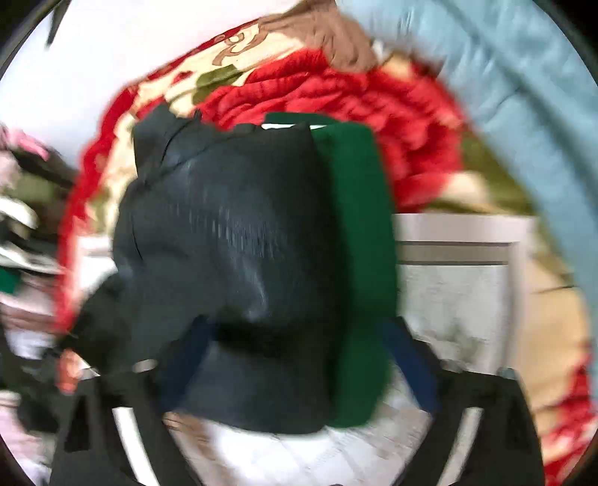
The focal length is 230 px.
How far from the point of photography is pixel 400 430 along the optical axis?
0.535 feet

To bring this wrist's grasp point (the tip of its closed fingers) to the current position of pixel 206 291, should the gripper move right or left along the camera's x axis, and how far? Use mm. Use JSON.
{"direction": "left", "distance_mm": 45}

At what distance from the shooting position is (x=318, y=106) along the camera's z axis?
0.262 m

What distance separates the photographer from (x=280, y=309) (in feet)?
0.341

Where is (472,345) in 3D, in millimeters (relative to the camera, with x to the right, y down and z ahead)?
(182, 93, 161)

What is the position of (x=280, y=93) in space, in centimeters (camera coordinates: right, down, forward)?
(-1.8, -24.9, 29.3)

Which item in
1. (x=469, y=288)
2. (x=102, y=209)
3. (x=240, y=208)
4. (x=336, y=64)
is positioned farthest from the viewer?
(x=102, y=209)

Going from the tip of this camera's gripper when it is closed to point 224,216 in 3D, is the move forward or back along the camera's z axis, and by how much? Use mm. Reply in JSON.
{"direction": "back", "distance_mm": 27}

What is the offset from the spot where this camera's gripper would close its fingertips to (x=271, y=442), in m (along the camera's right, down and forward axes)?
(-0.025, 0.183, 0.068)

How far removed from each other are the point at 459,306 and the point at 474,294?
0.021m

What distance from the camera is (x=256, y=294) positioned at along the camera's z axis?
103mm

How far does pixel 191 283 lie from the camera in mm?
113

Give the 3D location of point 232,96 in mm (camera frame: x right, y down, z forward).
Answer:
(-103, -272, 321)

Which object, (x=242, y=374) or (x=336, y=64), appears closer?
(x=242, y=374)

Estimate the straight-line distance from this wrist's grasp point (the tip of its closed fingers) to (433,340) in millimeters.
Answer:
153

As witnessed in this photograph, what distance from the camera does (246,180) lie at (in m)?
0.101

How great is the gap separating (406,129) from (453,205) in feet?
0.348

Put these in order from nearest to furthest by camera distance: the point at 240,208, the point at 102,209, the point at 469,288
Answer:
the point at 240,208
the point at 469,288
the point at 102,209

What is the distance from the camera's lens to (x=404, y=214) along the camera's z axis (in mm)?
210

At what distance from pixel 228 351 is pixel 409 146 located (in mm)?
268

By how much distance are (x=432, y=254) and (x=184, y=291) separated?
0.703 feet

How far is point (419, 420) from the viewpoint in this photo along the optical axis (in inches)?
6.26

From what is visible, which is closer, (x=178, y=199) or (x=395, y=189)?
(x=178, y=199)

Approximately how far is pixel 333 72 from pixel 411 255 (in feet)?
0.920

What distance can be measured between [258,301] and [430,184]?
0.219 metres

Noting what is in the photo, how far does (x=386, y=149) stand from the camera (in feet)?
0.737

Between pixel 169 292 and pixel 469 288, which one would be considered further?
pixel 469 288
